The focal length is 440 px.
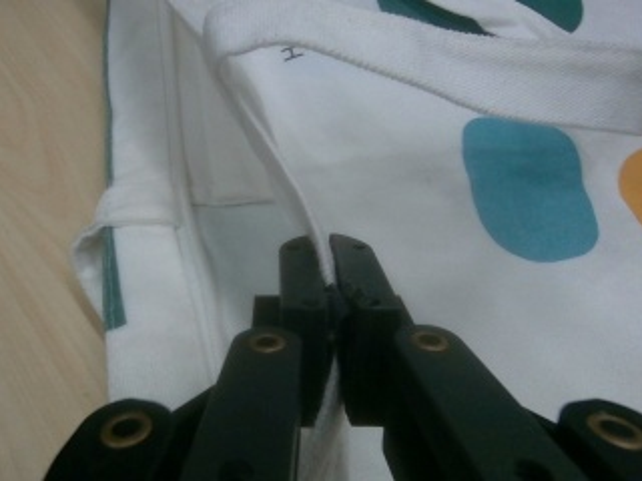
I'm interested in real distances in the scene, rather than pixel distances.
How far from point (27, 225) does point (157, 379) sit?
0.309 ft

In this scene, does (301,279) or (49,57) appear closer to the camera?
(301,279)

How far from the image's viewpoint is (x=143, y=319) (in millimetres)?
143

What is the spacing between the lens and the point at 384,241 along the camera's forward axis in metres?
0.19

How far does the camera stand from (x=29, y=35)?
21.6 cm

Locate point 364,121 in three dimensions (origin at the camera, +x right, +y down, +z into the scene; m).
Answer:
(0.020, -0.057, 0.209)

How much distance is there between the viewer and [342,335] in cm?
8.3

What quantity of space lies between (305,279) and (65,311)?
116 millimetres

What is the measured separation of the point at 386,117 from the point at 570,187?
0.09 meters

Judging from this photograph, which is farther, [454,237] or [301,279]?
[454,237]

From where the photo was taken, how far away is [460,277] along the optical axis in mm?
188

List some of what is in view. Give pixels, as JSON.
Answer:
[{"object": "handle", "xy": [458, 69]}]

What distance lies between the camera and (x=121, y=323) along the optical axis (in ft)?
0.46

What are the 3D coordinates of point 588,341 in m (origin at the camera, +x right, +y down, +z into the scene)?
(0.107, 0.041, 0.184)

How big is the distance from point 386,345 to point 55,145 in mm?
182

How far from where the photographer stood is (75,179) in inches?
7.11

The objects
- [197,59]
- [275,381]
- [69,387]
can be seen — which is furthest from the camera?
[197,59]

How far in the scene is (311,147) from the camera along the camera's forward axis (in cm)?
20.1
